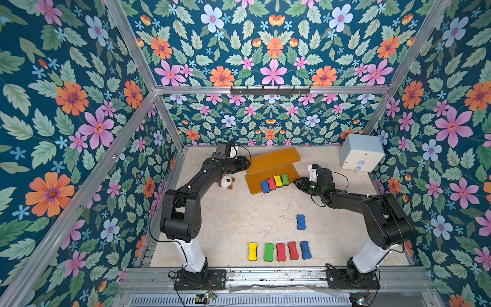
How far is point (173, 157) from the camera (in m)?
1.219
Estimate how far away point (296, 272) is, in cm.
78.3
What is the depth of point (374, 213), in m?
0.499
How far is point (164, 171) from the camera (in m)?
1.103
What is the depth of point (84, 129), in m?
0.596
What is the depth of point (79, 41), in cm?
59.0
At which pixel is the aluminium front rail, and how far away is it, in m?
(240, 285), 0.744 m
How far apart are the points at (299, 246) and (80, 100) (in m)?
0.973
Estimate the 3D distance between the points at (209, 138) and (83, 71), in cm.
68.2
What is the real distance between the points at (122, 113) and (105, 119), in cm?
9.4
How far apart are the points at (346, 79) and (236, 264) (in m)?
1.013
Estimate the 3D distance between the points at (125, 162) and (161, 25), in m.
0.577
